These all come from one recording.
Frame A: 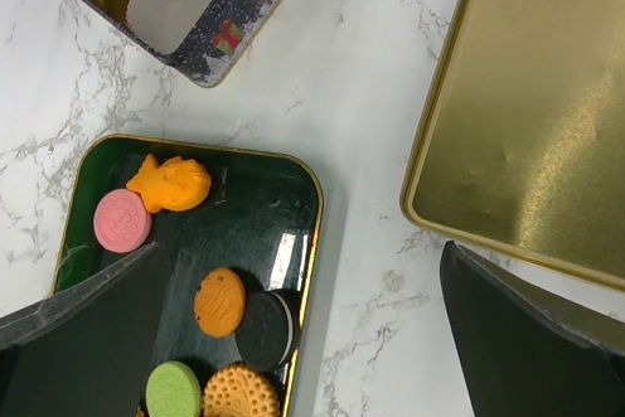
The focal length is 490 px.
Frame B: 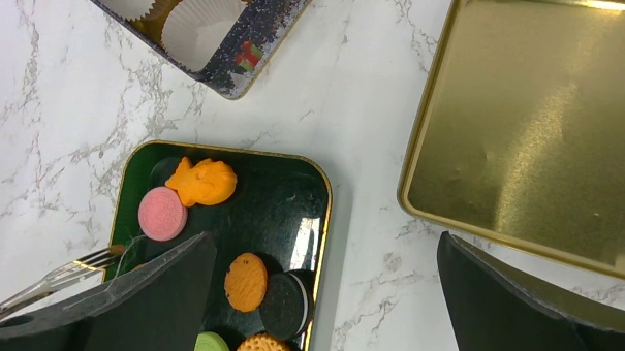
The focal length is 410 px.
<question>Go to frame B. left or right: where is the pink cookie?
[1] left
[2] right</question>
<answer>1</answer>
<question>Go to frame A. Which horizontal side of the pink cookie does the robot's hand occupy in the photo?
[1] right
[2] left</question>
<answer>1</answer>
